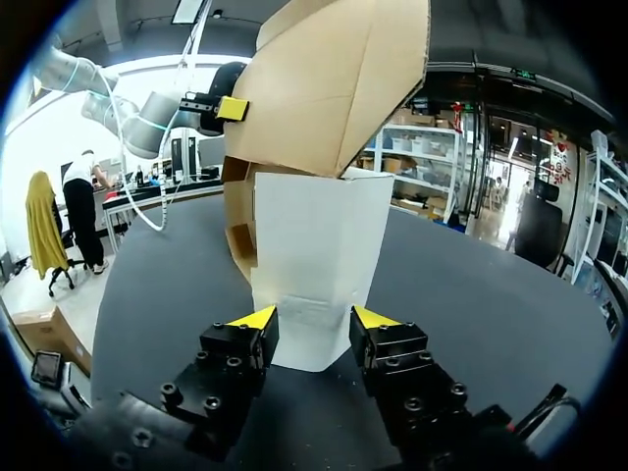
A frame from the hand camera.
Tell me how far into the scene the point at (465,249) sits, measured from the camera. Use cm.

That's 34.4 cm.

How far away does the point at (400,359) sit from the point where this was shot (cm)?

Close to 6.5 cm.

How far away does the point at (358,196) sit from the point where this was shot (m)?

The depth is 0.083 m.

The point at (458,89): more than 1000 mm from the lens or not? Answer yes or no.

yes

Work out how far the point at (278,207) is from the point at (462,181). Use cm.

About 278.4 cm.

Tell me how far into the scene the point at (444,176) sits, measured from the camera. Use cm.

It's about 220.9 cm away.

